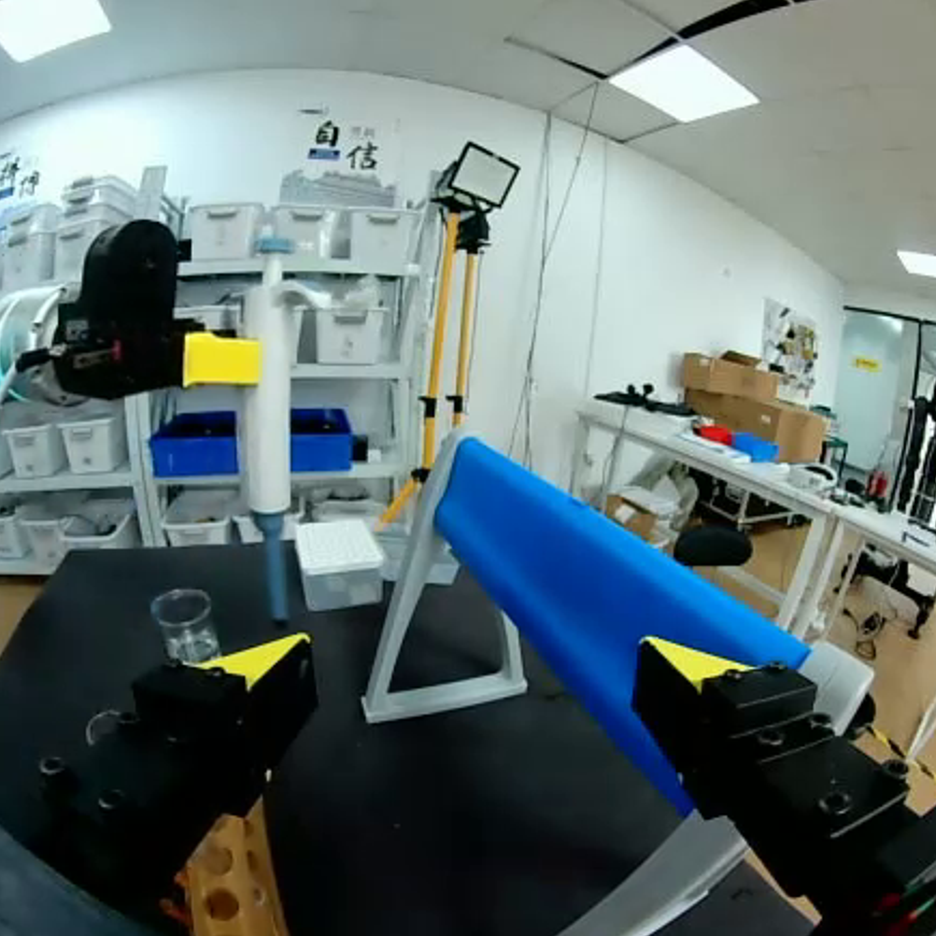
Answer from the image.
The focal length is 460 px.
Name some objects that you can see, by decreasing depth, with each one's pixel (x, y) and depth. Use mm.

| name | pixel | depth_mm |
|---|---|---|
| cardboard box | [730, 373] | 2808 |
| cardboard box | [799, 433] | 2575 |
| cardboard box | [640, 521] | 2101 |
| white table | [670, 435] | 1972 |
| white storage bin | [196, 517] | 1800 |
| blue storage bin | [760, 450] | 1734 |
| blue storage bin | [321, 440] | 1690 |
| white storage bin | [343, 334] | 1604 |
| white storage bin | [379, 237] | 1588 |
| white storage bin | [106, 523] | 1538 |
| white storage bin | [310, 231] | 1495 |
| blue storage bin | [190, 444] | 1493 |
| white storage bin | [216, 231] | 1312 |
| white storage bin | [394, 541] | 691 |
| white storage bin | [341, 562] | 538 |

